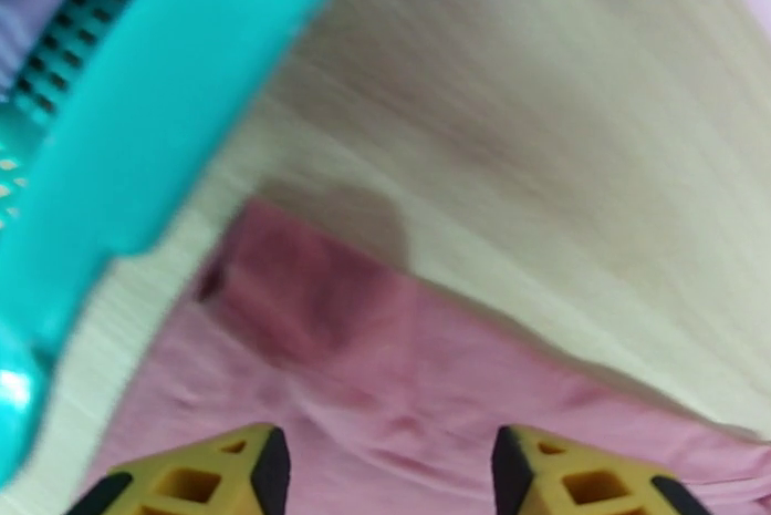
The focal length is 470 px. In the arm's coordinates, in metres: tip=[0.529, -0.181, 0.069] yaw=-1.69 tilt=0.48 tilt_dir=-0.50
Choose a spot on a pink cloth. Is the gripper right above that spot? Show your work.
Pink cloth: at (382, 369)
Where the gripper would land: (356, 360)
Gap right in the image: about 0.009 m
Gap up in the image: about -0.004 m
Image right, in the arm's axes = (cos(yaw), sin(yaw)) = (cos(-1.69), sin(-1.69)) = (-0.119, -0.993)
Image up, in the arm's axes = (-sin(yaw), cos(yaw)) = (0.993, -0.119)
Move = gap right * image right + gap up * image up = 0.009 * (-0.119, -0.993) + (-0.004) * (0.993, -0.119) = (-0.005, -0.008) m
New position = tip + move = (0.529, -0.181) + (-0.005, -0.008) = (0.524, -0.189) m
Length of the move = sqrt((-0.005)^2 + (-0.008)^2) = 0.009 m
Lined up (within 0.02 m)? 0.009 < 0.02, so yes
